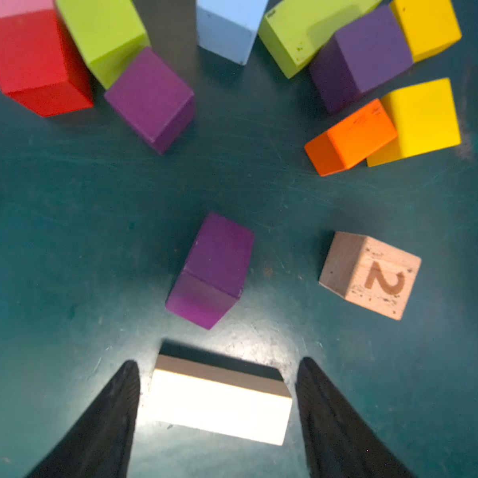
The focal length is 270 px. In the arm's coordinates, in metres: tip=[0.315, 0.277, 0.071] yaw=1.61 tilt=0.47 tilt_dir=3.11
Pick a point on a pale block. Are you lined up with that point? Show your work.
Pale block: at (219, 405)
Spot straight below the gripper: (210, 330)
Error right in the picture ≈ 0.006 m
Error up in the picture ≈ -0.037 m
Picture right, in the arm's axes = (cos(yaw), sin(yaw)) = (cos(1.61), sin(1.61)) = (-0.039, 0.999)
Picture up, in the arm's axes = (-sin(yaw), cos(yaw)) = (-0.999, -0.039)
Move = error right × picture right + error up × picture up = 0.006 × (-0.039, 0.999) + (-0.037) × (-0.999, -0.039) = (0.037, 0.007) m
Target = tip + move = (0.315, 0.277) + (0.037, 0.007) = (0.352, 0.284) m
Length of the move = √(0.037² + 0.007²) = 0.038 m
Lined up (within 0.02 m)? 0.038 ≥ 0.02, so no
